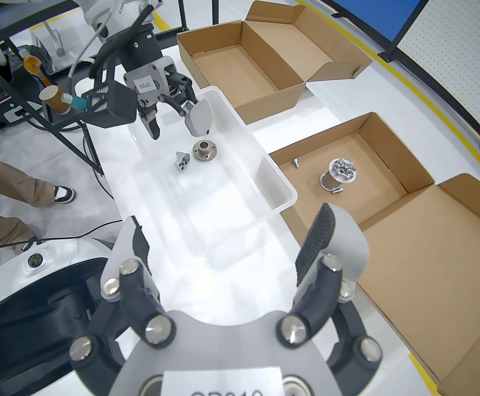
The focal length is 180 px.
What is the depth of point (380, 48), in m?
1.487
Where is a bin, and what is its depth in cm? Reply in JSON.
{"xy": [277, 176], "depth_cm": 32.7}
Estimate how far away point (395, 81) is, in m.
1.476
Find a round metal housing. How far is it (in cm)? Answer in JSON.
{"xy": [339, 174], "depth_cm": 36.7}
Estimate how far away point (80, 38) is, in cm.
138.9
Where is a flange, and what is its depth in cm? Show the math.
Position in the image: (205, 150)
Endpoints: (192, 150), (216, 150)
Apparent size = 216 - 192 = 24 px
Actual size ≈ 5.5 cm
Distance from the camera = focal length · actual size / apparent size = 180 · 5.5 / 24 = 41.2 cm
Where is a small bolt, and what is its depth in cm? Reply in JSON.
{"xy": [296, 162], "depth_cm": 42.2}
